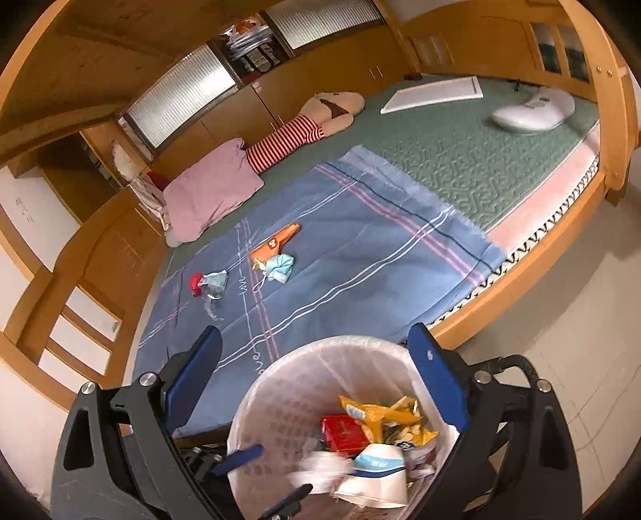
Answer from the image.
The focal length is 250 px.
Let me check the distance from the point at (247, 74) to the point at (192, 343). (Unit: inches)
~65.0 inches
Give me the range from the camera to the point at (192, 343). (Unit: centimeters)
It's roughly 54.6 centimeters from the lens.
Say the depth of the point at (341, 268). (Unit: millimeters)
Close to 464 millimeters.
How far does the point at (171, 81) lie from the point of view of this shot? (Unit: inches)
Depth: 43.2 inches.
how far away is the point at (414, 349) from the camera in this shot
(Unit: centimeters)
About 10.9 centimeters.
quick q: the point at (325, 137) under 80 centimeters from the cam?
No
